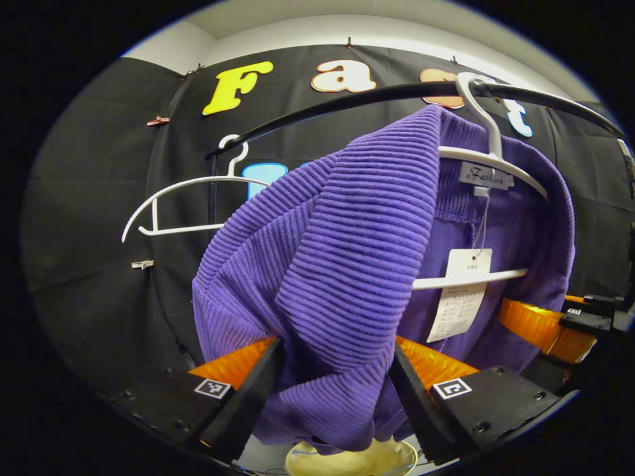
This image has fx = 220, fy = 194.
(1) Depth of the purple ribbed jacket at 348,251 from the viewer?
A: 12.1 cm B: 7.9 cm
Solution: B
(2) What's the spatial distance between the white paper tag at 460,294 and the black rail at 374,99?
A: 76.7 cm B: 49.5 cm C: 20.7 cm D: 32.0 cm
Solution: C
(3) closest to cam between the point at 373,315 and the black rail at 374,99?
A: the black rail at 374,99 B: the point at 373,315
Solution: B
(4) I'm trying to figure out if the white paper tag at 460,294 or the point at 282,125 is closer to the camera. Which?
A: the white paper tag at 460,294 B: the point at 282,125
Solution: A
(5) Is the point at 226,336 out past 20 cm from the camera?
A: No B: Yes
Solution: A
